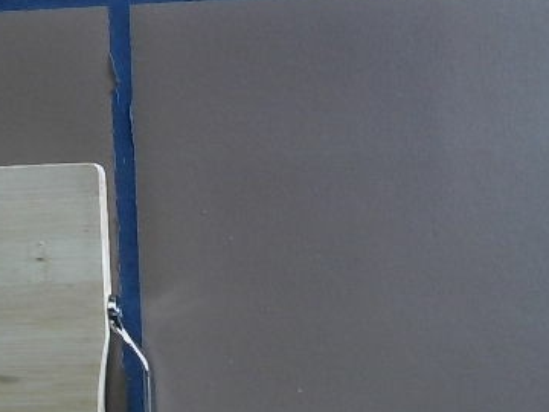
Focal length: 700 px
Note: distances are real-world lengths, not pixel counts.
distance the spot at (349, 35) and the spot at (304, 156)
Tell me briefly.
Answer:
They're about 6.0 centimetres apart.
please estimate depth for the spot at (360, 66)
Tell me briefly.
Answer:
About 34.1 centimetres from the camera.
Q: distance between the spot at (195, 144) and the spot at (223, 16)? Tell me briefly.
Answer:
approx 6.2 centimetres
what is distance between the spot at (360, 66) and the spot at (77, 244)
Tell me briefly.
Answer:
Roughly 15.7 centimetres in a straight line.
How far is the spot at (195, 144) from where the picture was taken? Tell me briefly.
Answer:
Looks like 33.6 centimetres.
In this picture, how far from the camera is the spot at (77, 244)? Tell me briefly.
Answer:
About 31.9 centimetres from the camera.
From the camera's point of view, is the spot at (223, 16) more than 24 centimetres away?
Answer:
yes
